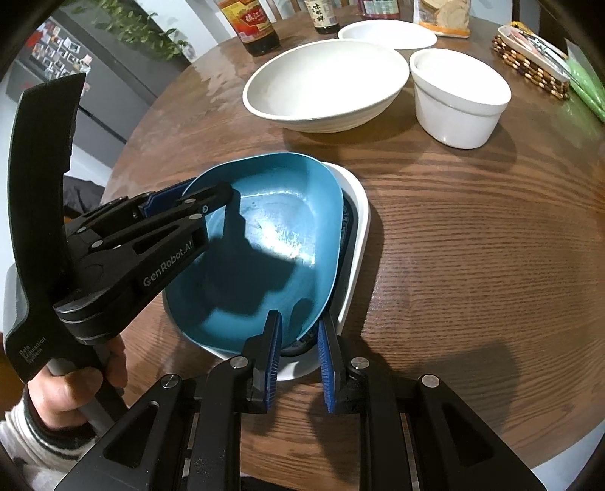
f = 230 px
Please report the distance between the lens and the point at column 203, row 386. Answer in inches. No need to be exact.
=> The camera is 3 inches from the point at column 203, row 386.
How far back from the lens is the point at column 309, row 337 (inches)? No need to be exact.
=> Estimated at 5 inches.
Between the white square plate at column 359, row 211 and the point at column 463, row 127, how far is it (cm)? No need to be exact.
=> My estimate is 11 centimetres.
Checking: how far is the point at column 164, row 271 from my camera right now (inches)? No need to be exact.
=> About 3 inches from the camera.
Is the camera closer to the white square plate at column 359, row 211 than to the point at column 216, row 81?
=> Yes
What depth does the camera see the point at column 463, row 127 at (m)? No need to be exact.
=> 0.12 metres.
